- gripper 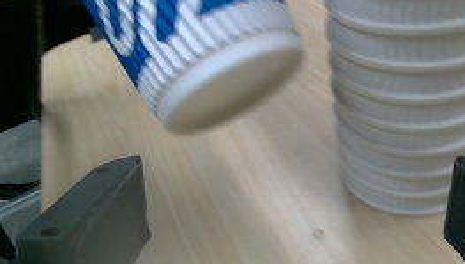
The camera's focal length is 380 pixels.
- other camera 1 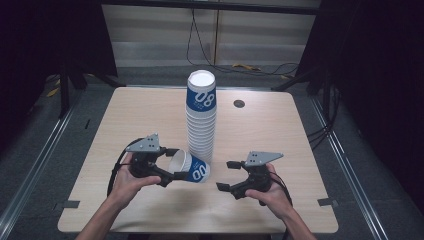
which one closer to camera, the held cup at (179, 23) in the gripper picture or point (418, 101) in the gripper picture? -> The held cup at (179, 23) in the gripper picture
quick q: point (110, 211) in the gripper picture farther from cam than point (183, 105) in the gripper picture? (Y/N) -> N
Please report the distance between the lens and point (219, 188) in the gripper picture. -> Roughly 240 mm
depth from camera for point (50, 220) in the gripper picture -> Roughly 70 mm
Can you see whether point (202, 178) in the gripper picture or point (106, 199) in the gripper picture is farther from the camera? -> Point (202, 178) in the gripper picture
